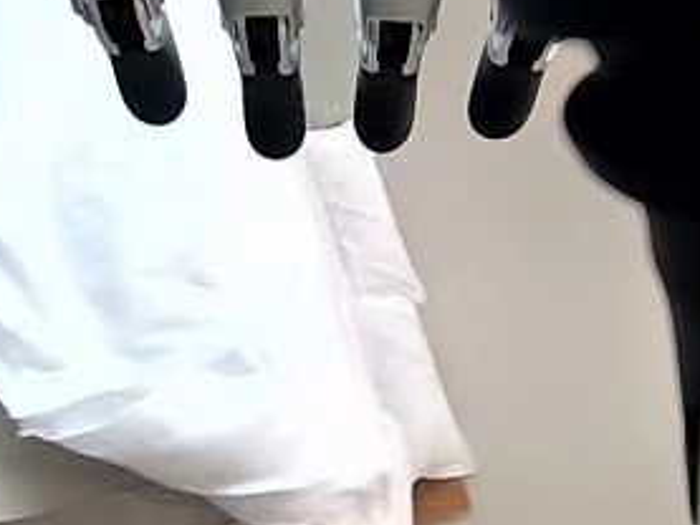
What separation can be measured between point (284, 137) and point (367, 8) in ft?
0.134

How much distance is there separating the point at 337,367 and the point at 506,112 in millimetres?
682

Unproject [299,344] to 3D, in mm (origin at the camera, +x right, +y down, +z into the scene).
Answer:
(-48, 80, 780)

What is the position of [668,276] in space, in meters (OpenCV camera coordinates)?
(0.033, 0.001, 0.083)

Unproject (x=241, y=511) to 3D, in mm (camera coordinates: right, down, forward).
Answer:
(-94, 217, 702)

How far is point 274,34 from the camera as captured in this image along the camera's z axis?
16.0 cm

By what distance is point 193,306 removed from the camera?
0.719 meters

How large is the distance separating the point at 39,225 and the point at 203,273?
0.478 ft

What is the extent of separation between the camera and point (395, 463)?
0.958 m

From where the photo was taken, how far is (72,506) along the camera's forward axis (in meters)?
0.721

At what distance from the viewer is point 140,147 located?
2.506ft

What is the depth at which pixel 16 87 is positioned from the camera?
763 mm

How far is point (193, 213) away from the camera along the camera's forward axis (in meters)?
0.756

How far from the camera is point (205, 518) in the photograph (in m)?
0.717

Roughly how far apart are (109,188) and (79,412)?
0.205 meters

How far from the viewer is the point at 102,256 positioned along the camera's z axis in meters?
0.722
